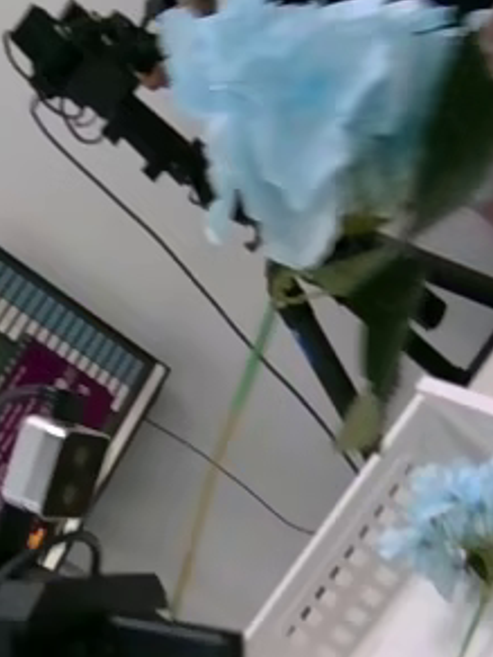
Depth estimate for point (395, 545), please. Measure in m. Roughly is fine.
~0.8m
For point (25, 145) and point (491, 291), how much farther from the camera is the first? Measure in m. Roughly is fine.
~1.0m
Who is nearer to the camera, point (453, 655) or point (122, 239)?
Point (453, 655)
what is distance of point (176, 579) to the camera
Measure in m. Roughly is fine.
~2.4m
